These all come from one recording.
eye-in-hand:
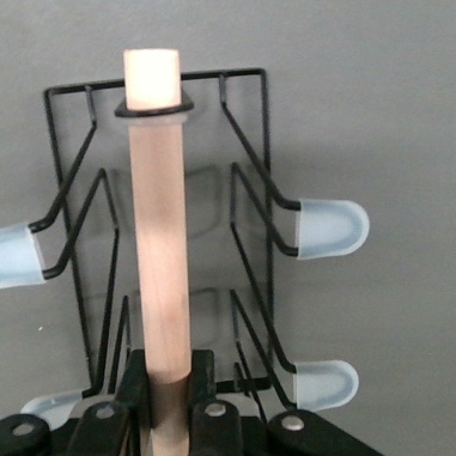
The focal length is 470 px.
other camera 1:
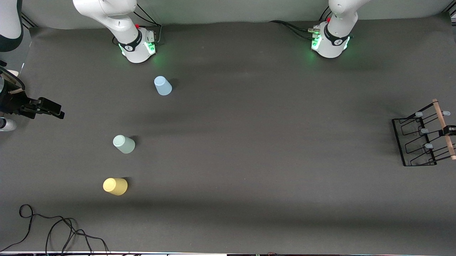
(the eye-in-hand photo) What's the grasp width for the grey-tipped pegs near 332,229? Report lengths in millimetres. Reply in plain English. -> 25 mm wide.
